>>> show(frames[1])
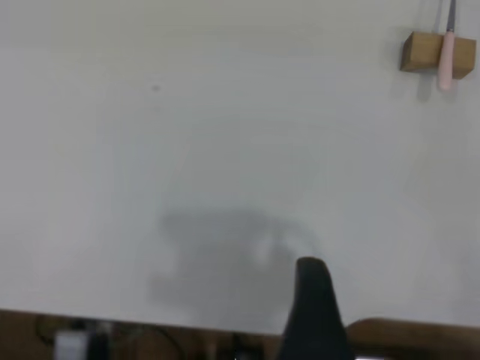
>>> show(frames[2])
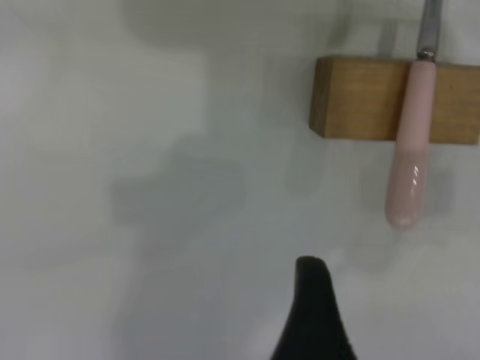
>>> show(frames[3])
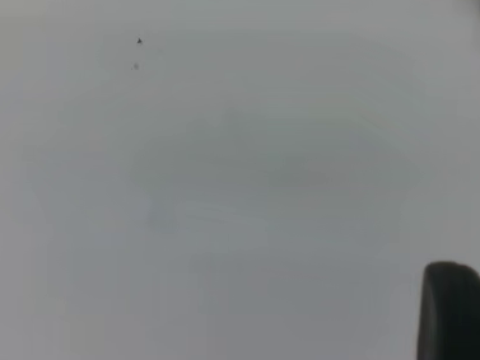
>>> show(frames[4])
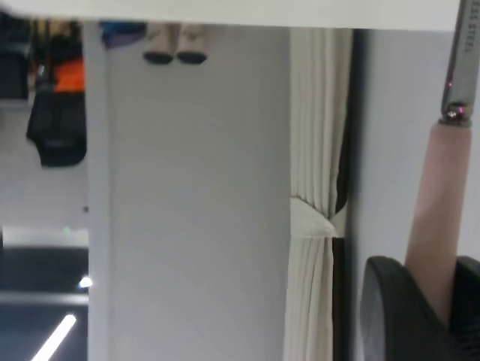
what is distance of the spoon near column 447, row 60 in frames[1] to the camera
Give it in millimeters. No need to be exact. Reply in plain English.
The distance from the camera to the spoon near column 447, row 60 in frames[1] is 415 mm.

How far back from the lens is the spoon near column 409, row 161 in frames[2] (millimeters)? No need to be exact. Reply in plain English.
The spoon near column 409, row 161 in frames[2] has a depth from the camera of 160 mm.

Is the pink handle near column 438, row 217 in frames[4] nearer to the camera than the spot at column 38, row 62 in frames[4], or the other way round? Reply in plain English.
Of the spot at column 38, row 62 in frames[4] and the pink handle near column 438, row 217 in frames[4], nearest the camera position is the pink handle near column 438, row 217 in frames[4].

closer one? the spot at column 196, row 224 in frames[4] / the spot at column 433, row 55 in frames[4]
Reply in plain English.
Looking at the spot at column 196, row 224 in frames[4] and the spot at column 433, row 55 in frames[4], what sits nearer the lens is the spot at column 433, row 55 in frames[4].

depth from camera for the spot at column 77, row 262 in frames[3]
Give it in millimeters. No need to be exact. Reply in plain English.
The camera is separated from the spot at column 77, row 262 in frames[3] by 489 mm.

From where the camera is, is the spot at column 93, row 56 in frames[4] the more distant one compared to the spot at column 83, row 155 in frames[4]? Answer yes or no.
no

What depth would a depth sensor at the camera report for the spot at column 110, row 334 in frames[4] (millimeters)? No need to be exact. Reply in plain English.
Along the camera's viewing axis, the spot at column 110, row 334 in frames[4] is 1511 mm out.

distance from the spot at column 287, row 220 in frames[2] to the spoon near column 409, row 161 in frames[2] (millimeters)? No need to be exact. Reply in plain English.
Measured in 3D, the distance from the spot at column 287, row 220 in frames[2] to the spoon near column 409, row 161 in frames[2] is 73 mm.

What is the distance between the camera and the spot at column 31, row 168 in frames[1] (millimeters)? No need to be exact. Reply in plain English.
From the look of it, the spot at column 31, row 168 in frames[1] is 461 mm from the camera.

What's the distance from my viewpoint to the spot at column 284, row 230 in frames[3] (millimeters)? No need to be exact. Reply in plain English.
The depth of the spot at column 284, row 230 in frames[3] is 491 mm.

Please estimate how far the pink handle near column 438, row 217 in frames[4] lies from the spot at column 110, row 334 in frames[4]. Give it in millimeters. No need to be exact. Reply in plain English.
The actual distance between the pink handle near column 438, row 217 in frames[4] and the spot at column 110, row 334 in frames[4] is close to 1557 mm.

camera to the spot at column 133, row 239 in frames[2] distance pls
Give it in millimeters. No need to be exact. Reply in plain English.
The distance between the lens and the spot at column 133, row 239 in frames[2] is 217 mm.

